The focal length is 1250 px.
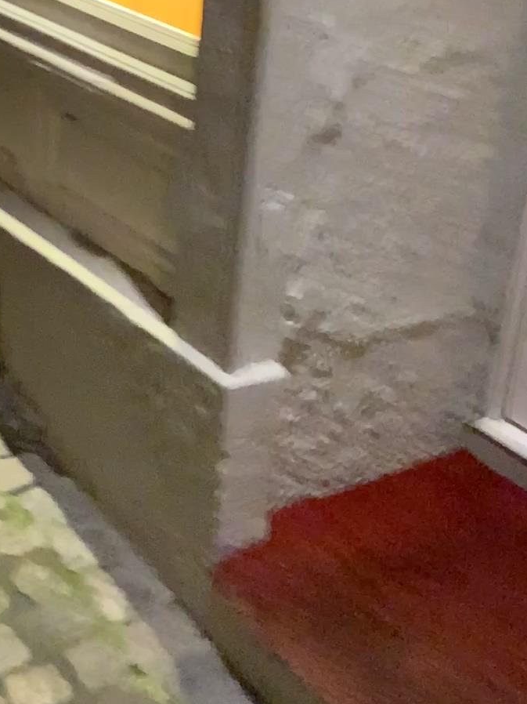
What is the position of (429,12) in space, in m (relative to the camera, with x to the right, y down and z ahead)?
(0.21, -0.44, 1.61)

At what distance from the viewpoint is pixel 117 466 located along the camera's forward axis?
1869 mm

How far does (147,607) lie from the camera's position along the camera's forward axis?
177 cm

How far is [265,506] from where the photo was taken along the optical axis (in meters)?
1.80

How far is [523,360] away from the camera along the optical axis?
77.3 inches

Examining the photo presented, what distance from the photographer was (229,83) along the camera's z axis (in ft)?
5.00

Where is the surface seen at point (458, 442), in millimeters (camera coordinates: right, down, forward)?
(316, 147, 2017)

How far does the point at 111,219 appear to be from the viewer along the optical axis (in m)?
1.93

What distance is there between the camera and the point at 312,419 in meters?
1.80

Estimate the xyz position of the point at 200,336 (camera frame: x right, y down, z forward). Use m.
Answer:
(-0.08, -0.02, 1.66)

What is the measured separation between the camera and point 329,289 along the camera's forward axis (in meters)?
1.71

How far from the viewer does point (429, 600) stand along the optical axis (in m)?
1.68
